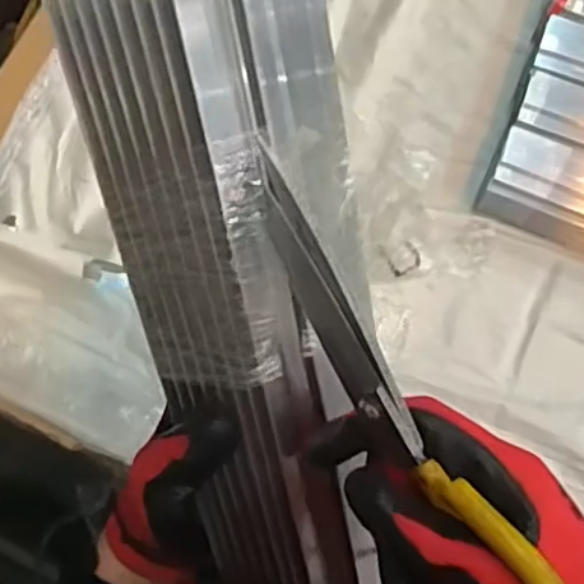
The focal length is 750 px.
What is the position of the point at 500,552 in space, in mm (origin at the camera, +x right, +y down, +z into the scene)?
(71, 89, 254)

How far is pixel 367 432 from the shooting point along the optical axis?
0.974ft

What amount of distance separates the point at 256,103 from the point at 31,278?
63.9 centimetres

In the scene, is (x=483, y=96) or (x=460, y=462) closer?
(x=460, y=462)

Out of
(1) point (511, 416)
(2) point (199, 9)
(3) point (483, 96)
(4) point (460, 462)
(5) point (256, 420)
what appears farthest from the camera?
(3) point (483, 96)

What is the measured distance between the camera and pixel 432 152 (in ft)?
3.029

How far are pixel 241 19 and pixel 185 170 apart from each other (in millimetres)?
55

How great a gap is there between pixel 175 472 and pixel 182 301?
3.18 inches

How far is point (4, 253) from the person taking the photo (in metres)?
0.822

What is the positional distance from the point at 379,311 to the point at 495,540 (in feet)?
1.887

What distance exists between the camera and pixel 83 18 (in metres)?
0.258

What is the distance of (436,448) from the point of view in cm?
28.4

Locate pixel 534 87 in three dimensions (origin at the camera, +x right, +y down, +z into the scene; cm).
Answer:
(32.8, -27.6, 101.9)

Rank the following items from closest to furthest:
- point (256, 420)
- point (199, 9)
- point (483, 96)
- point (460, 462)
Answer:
point (199, 9) < point (460, 462) < point (256, 420) < point (483, 96)

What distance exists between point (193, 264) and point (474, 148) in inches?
27.77

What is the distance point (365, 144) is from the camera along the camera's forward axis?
2.935 feet

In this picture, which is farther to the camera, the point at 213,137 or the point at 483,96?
the point at 483,96

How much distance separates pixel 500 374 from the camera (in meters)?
0.830

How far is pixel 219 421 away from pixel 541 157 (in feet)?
2.152

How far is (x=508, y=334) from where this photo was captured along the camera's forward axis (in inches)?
33.35

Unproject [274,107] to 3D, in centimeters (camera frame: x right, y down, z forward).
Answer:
(-0.6, -6.7, 27.4)

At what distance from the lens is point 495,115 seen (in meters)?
0.936

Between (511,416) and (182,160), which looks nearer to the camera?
(182,160)
